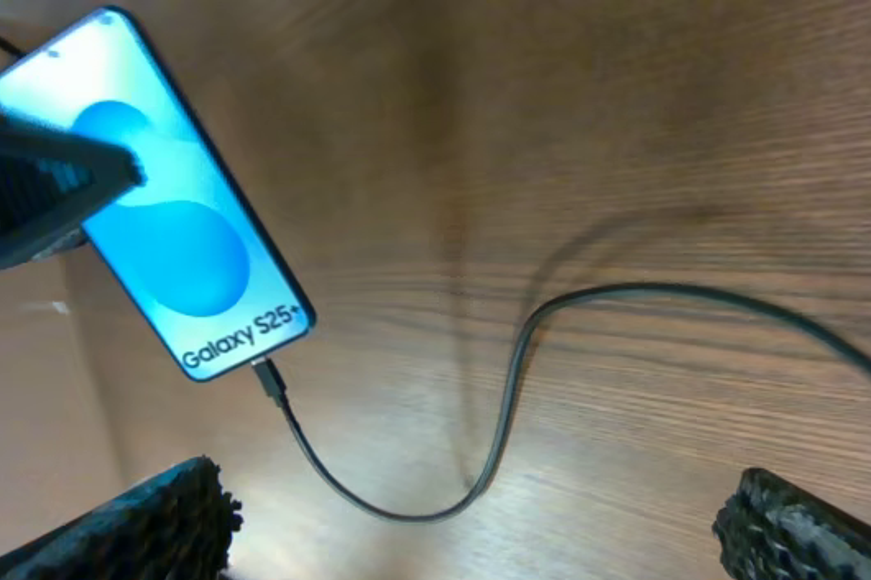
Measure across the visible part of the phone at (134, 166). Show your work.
True span ~ 15.7 cm
Edges: (51, 41), (261, 356)
Span in pixels = sqrt((261 - 51)**2 + (356 - 41)**2) = 379 px
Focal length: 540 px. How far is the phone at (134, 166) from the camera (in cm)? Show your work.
Distance = focal length * true span / span in pixels = 540 * 15.7 / 379 = 22.4 cm
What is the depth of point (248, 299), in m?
0.244
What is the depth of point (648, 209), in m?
0.193
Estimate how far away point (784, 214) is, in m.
0.165
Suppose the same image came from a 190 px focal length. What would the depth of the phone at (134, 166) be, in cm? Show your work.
Distance = focal length * true span / span in pixels = 190 * 15.7 / 379 = 7.9 cm
